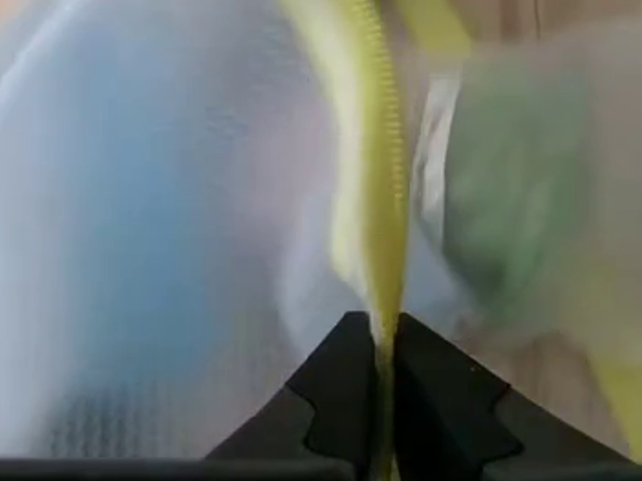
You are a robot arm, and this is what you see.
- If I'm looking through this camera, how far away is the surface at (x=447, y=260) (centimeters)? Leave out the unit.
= 18.2
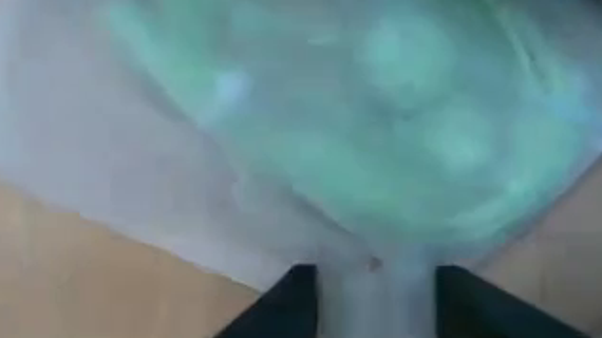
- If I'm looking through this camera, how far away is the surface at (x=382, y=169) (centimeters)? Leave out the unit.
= 10.4
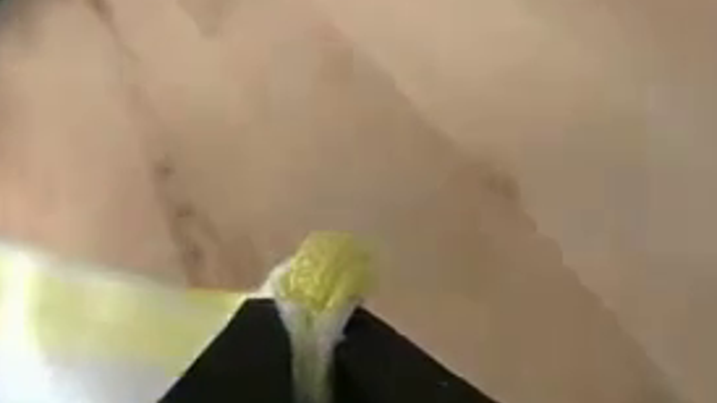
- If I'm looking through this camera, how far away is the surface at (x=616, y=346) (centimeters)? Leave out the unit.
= 20.4
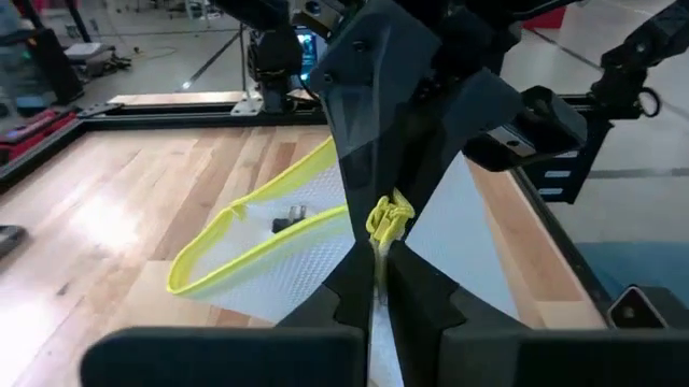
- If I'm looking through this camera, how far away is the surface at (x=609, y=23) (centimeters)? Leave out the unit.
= 309.3
